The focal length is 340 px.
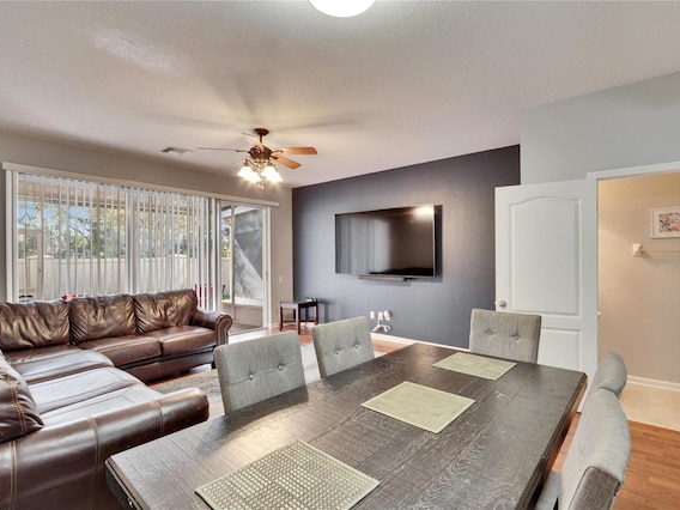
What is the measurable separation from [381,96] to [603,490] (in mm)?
2803

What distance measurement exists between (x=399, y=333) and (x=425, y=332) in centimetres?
45

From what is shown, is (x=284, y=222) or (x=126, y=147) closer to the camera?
(x=126, y=147)

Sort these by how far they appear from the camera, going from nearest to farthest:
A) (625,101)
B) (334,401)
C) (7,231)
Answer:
1. (334,401)
2. (625,101)
3. (7,231)

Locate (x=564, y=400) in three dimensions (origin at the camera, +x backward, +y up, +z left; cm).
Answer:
(-139, -61, -95)

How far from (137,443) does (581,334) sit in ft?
10.1

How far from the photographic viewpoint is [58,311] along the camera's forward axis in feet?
11.7

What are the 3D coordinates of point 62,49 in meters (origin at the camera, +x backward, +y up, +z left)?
(-2.27, 1.32, 1.77)

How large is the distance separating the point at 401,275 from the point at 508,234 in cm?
205

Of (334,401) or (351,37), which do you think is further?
(351,37)

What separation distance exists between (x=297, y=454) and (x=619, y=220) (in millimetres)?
4019

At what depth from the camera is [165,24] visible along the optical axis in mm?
2003

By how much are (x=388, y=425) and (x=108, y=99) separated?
11.1 feet

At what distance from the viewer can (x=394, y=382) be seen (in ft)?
5.30

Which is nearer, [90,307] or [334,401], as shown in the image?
[334,401]

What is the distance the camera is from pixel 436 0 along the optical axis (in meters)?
1.75

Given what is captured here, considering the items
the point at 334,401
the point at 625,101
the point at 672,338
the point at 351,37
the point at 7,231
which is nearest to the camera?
the point at 334,401

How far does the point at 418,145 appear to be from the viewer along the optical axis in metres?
4.06

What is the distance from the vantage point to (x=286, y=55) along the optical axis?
89.6 inches

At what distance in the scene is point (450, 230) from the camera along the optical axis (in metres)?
4.56

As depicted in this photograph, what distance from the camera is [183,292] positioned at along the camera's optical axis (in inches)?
178

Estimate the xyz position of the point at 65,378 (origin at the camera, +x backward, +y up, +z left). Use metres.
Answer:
(-2.53, -0.88, 1.95)

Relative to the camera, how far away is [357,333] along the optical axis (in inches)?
82.2
